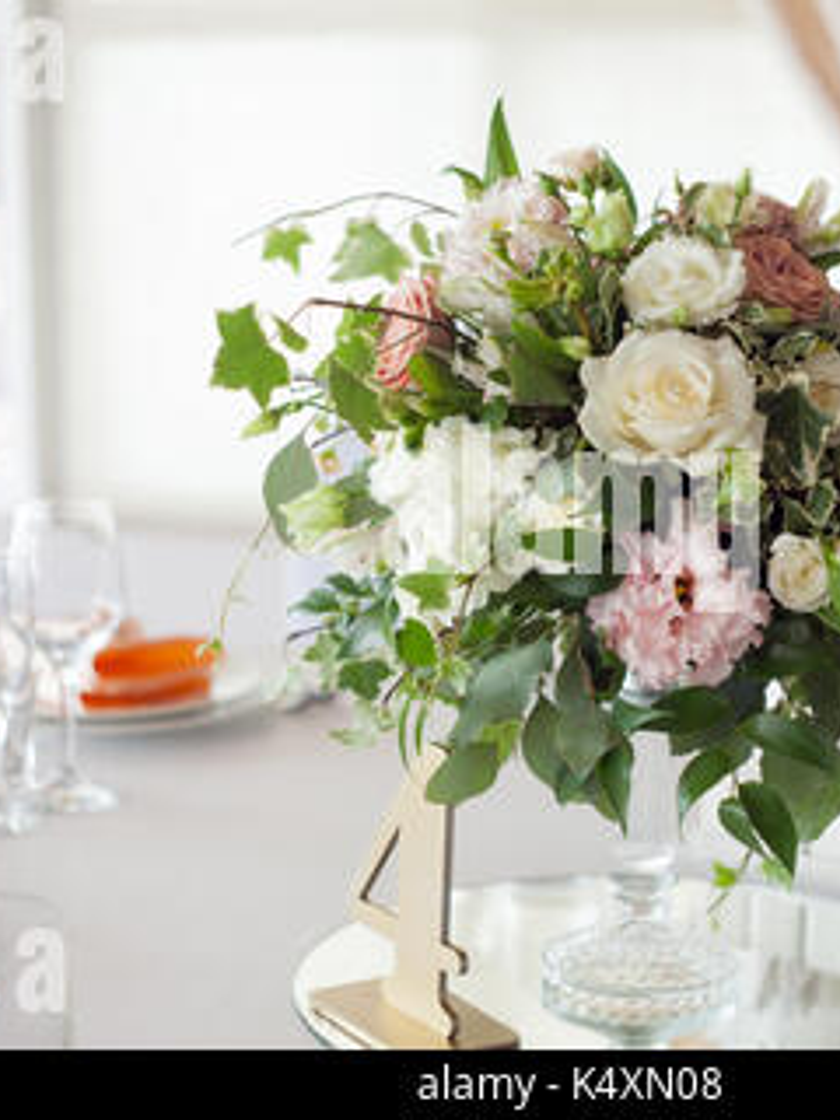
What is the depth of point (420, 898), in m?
1.088
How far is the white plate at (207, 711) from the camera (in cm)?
168.6
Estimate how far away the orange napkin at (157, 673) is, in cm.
168.8
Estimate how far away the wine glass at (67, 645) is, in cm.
160.4
